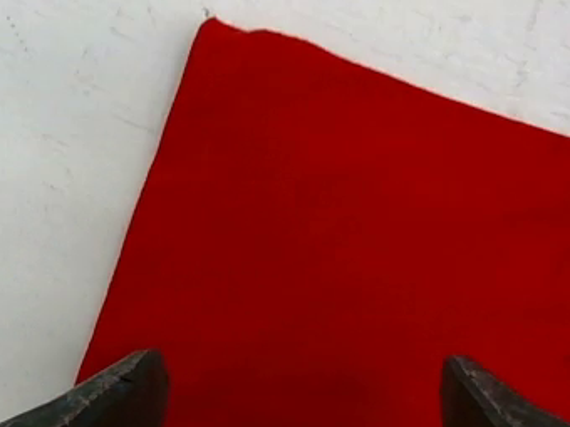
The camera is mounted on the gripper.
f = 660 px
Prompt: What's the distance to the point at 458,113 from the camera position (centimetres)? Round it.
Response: 22 cm.

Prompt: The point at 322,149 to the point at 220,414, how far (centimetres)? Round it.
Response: 9 cm.

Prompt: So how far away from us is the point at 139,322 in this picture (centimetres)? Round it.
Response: 19 cm.

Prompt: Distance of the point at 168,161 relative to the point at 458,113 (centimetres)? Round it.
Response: 10 cm.

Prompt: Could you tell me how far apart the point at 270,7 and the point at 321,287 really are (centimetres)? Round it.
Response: 10 cm.

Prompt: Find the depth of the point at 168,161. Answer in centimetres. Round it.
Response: 21 cm.

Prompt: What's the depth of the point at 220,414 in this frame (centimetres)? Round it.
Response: 19 cm.

